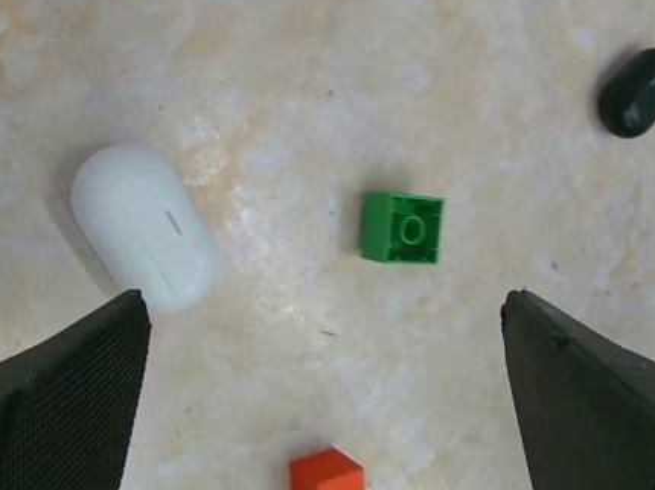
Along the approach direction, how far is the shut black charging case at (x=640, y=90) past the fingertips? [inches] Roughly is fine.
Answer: 9 inches
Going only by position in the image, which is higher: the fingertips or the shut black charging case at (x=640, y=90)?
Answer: the shut black charging case at (x=640, y=90)
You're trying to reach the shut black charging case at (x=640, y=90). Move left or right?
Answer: right
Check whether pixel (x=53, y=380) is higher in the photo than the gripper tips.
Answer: no
